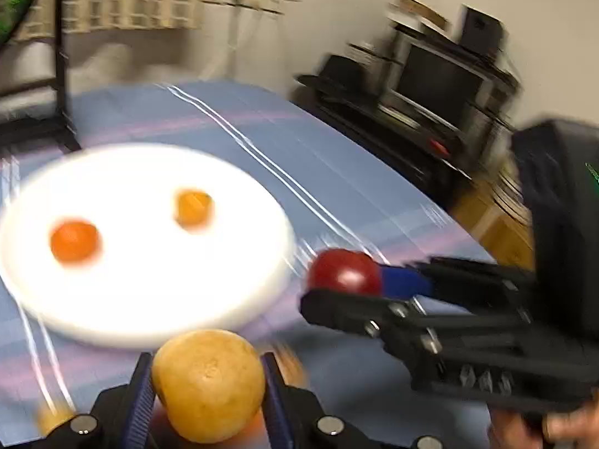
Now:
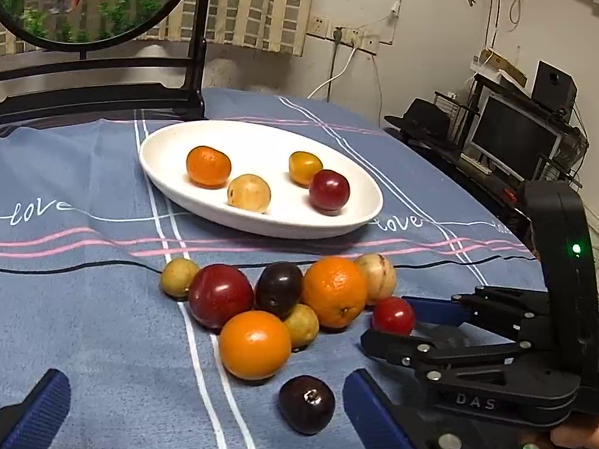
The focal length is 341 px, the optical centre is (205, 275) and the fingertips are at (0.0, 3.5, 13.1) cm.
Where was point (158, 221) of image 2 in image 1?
[27, 325]
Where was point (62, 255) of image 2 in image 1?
out of view
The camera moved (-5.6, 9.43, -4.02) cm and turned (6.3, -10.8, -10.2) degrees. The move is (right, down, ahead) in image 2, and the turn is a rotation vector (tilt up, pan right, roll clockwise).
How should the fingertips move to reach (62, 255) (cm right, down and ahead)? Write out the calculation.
Match in image 1: out of view, so can't triangulate
Estimated depth ≈ 23.4 cm
Right of the camera ≈ -10.5 cm
Down from the camera ≈ -1.4 cm
Offset = (right, down, depth) - fingertips = (-10.5, -1.4, 23.4) - (0.0, 3.5, 13.1) = (-10.5, -4.9, 10.3) cm
Is that point where the fingertips would close? no
